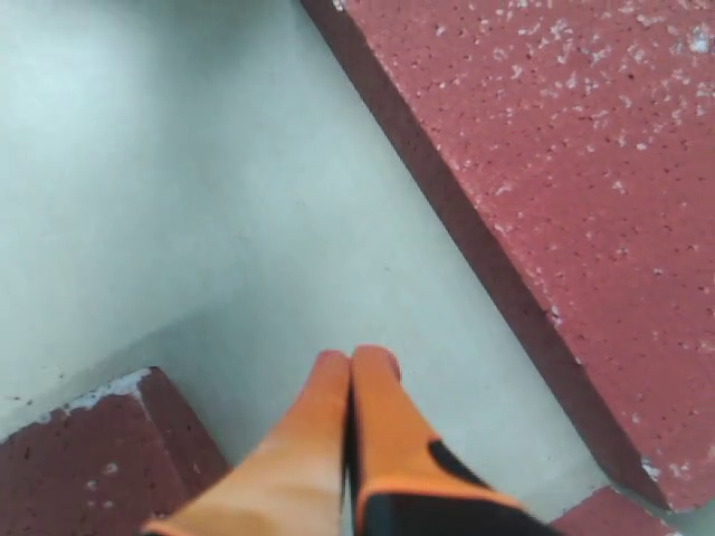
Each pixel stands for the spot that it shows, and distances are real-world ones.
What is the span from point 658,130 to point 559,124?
0.032 metres

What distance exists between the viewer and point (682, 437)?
0.166m

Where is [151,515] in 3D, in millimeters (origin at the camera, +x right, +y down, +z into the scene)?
(-60, 79, 162)

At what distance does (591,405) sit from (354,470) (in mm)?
110

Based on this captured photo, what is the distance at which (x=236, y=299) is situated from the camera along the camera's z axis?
0.722 ft

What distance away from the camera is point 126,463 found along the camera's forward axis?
0.536ft

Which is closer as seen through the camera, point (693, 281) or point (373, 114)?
point (693, 281)

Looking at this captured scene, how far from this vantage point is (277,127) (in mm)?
230

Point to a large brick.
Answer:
[580,168]

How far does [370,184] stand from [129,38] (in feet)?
0.394

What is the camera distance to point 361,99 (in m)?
0.232

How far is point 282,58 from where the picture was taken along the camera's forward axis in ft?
0.766

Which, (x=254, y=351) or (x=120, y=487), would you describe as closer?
(x=120, y=487)

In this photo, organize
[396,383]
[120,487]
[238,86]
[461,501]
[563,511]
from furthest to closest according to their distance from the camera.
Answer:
[238,86]
[563,511]
[120,487]
[396,383]
[461,501]

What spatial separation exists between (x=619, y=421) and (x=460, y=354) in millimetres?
63

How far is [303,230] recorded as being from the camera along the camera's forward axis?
22.4cm

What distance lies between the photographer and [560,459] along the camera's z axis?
210 mm

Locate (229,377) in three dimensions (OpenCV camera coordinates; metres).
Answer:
(-0.049, 0.052, 0.216)
